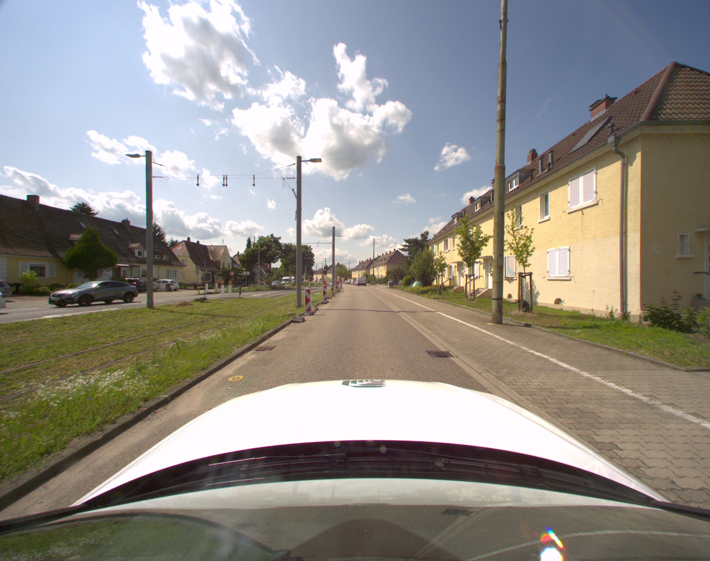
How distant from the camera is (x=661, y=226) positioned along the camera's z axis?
28.7ft

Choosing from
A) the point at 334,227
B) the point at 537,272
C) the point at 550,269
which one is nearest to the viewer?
the point at 550,269

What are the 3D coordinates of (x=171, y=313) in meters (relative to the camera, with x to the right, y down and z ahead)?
(-9.34, 1.71, 13.19)

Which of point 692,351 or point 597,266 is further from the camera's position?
point 597,266

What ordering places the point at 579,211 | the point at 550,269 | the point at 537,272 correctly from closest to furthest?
the point at 579,211
the point at 550,269
the point at 537,272

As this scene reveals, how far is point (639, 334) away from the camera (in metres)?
6.46

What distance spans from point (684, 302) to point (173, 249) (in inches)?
2519

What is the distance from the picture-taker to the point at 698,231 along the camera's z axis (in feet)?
28.7

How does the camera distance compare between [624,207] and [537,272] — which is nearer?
[624,207]

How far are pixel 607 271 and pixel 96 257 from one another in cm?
4054

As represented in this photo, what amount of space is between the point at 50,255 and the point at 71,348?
30.7 meters

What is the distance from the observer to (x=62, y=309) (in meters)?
14.2

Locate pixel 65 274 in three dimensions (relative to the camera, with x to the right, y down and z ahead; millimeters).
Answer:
(-30617, -412, 27646)

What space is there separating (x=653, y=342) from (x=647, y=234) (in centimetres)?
515

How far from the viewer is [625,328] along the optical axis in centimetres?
701

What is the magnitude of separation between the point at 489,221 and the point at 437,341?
15626 millimetres

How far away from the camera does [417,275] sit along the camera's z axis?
27.8 metres

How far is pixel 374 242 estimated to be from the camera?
67119mm

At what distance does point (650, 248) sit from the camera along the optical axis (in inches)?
346

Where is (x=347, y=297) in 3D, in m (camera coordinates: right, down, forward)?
(-1.04, 1.56, 22.19)

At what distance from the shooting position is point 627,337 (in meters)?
6.32

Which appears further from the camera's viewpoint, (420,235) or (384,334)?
(420,235)

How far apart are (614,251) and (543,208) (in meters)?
4.72
